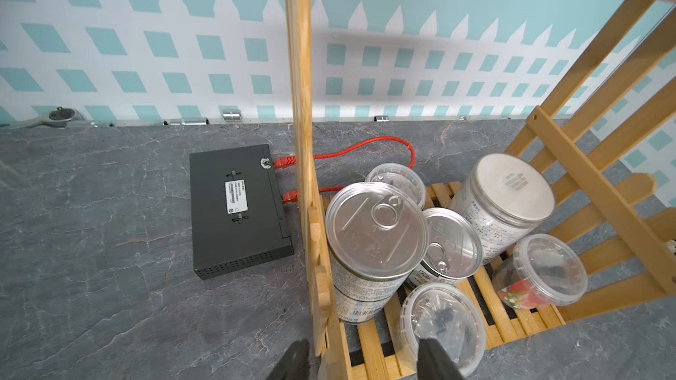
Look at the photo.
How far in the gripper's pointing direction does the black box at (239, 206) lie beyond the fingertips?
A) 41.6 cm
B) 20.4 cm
B

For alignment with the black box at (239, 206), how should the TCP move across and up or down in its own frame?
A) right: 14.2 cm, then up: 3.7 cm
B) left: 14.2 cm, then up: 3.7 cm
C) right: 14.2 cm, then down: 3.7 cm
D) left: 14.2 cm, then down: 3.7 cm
D

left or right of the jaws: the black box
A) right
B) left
B

